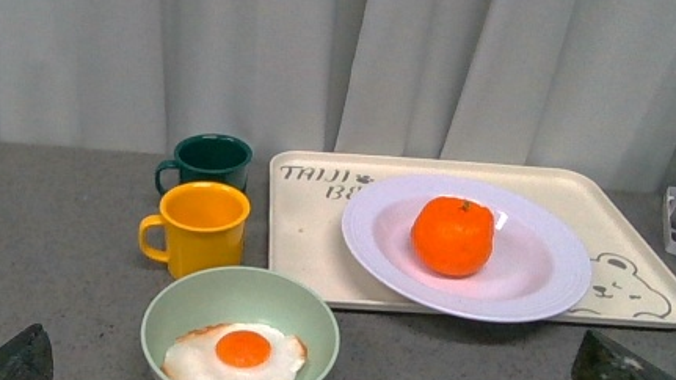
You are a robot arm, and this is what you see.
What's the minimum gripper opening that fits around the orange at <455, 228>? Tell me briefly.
roughly 7cm
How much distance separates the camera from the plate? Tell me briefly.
Somewhere near 58cm.
